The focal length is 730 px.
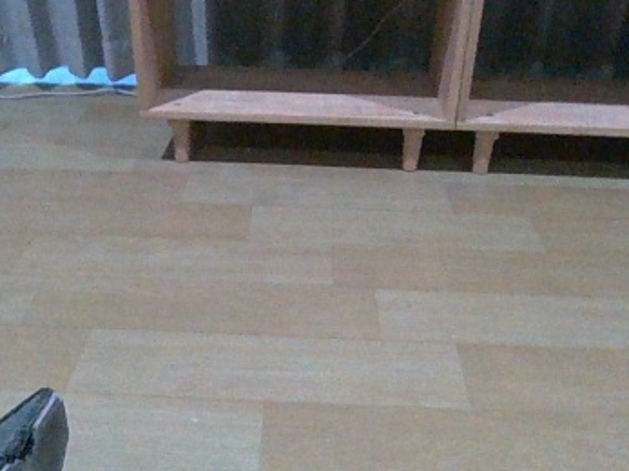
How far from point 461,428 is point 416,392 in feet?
0.240

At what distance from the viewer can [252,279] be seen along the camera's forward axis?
41.92 inches

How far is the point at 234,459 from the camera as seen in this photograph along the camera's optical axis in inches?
30.02

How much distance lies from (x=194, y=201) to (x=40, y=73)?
0.789 metres

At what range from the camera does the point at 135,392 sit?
2.762 feet

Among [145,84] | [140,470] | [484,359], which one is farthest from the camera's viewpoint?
[145,84]

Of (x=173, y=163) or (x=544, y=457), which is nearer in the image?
(x=544, y=457)

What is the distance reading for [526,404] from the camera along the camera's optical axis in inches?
33.72

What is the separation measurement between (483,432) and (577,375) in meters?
0.172

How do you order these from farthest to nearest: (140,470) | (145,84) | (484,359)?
(145,84)
(484,359)
(140,470)

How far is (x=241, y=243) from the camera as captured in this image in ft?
3.796

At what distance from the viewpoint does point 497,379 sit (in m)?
0.893

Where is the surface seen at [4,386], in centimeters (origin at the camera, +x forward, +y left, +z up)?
(83.9, 37.0, -18.1)

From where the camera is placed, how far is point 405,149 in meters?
1.449

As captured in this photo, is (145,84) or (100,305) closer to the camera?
(100,305)

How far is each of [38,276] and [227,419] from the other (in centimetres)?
41.7

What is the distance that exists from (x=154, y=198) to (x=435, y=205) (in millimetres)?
503

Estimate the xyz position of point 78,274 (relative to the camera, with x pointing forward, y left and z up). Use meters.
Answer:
(1.060, 0.351, -0.058)

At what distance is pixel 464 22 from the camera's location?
131.4 cm

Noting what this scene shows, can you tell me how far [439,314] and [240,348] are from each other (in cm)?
28.5

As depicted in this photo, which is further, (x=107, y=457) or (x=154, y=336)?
(x=154, y=336)

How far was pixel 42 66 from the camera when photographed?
179.9cm

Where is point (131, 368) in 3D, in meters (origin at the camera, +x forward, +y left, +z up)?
(0.880, 0.227, -0.165)
